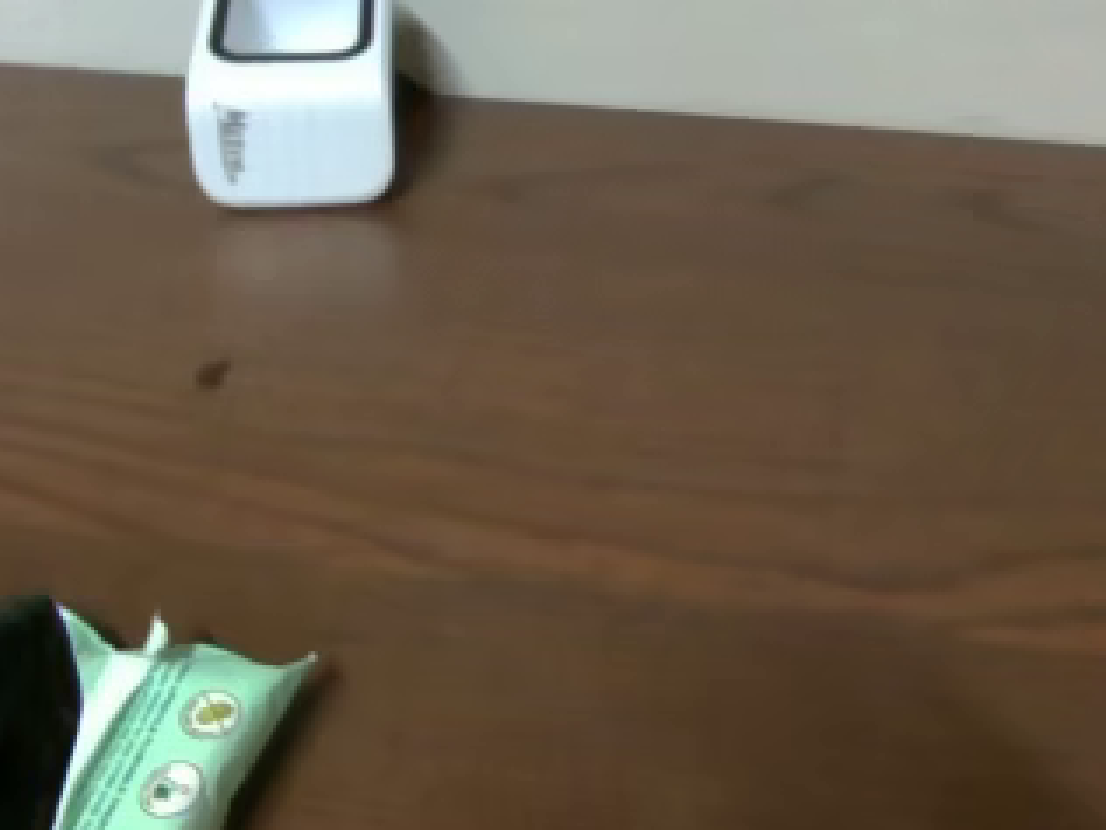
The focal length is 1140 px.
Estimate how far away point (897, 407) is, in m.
0.400
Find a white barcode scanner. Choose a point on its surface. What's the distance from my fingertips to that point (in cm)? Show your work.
Where the fingertips would meet: pixel (624, 686), depth ≈ 9.5 cm
White barcode scanner: pixel (292, 75), depth ≈ 48.7 cm
Ahead = object depth − fingertip depth = 48.7 − 9.5 = 39.2 cm
Right of the fingertips ≈ -14.3 cm
Down from the fingertips ≈ -11.8 cm
Total distance = √(ahead² + right² + down²) = √(39.2² + (-14.3)² + (-11.8)²) = 43.4 cm
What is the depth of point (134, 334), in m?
0.427
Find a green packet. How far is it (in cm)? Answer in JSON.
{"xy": [183, 712], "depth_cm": 25.4}
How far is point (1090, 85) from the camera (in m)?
0.584
